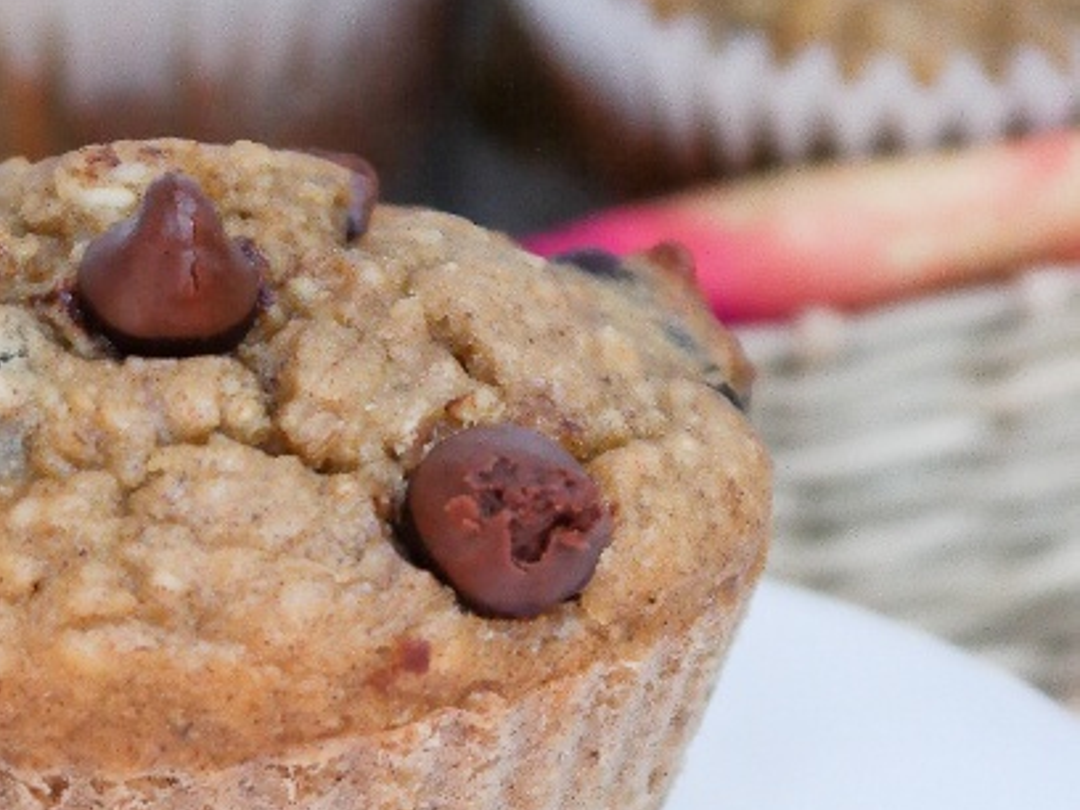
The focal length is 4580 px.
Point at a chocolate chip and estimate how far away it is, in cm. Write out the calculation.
Position in the image: (506, 520)
Edge pixels: (424, 456), (588, 581)
Size in the image = sqrt((588 - 424)**2 + (581 - 456)**2) = 206 px
Real size ~ 1.2 cm
Depth = focal length * real size / size in the image = 4580 * 1.2 / 206 = 26.7 cm
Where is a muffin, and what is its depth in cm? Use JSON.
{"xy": [202, 604], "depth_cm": 26.2}
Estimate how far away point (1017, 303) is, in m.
0.371
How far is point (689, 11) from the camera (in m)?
0.397
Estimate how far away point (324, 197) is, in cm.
28.3
